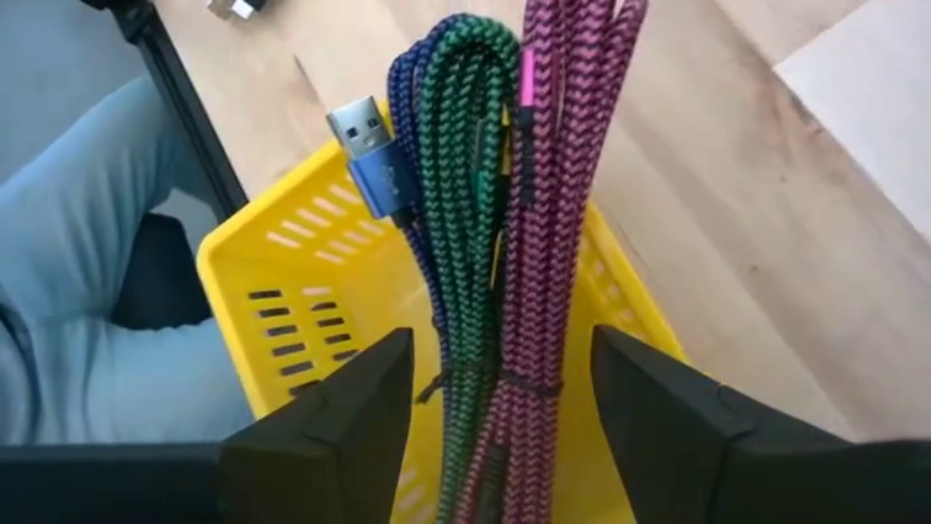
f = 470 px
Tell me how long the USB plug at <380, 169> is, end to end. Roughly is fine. 30 mm.
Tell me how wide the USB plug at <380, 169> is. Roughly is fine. 14 mm.
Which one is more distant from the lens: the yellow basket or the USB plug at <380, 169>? The yellow basket.
